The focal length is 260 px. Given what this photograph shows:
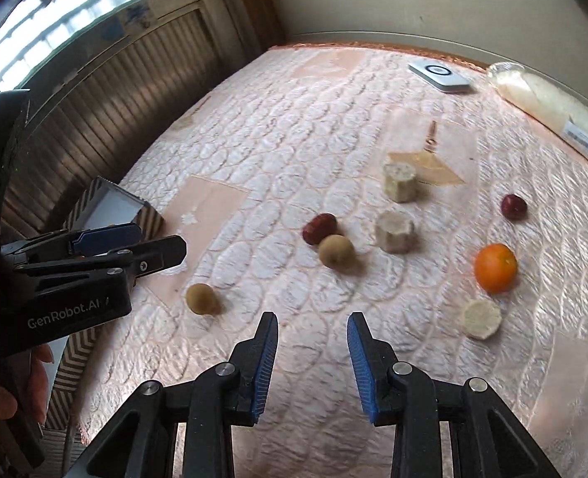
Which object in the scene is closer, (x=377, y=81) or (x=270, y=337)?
(x=270, y=337)

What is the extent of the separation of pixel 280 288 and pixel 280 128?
20.3 cm

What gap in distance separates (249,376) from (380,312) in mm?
111

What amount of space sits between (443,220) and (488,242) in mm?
42

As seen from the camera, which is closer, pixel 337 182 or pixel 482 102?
pixel 337 182

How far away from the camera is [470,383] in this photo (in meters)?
0.058

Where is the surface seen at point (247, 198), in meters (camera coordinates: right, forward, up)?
(-0.044, 0.241, 0.039)

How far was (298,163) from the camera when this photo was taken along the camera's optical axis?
0.817 feet

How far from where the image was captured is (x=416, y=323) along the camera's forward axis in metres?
0.146

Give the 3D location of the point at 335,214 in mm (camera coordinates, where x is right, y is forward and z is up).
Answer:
(34, 207, 20)

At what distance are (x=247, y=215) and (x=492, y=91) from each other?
406mm

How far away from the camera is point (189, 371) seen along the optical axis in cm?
16.7

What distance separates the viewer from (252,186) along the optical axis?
0.247m

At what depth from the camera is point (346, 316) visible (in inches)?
6.35

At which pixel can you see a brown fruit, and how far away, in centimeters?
(336, 252), 16.8 centimeters

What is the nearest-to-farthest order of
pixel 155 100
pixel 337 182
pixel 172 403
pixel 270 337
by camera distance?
pixel 172 403
pixel 270 337
pixel 337 182
pixel 155 100

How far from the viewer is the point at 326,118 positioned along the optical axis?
0.281 meters

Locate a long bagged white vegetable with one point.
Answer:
[563, 123]

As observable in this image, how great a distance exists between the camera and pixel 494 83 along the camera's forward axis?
9.12 inches
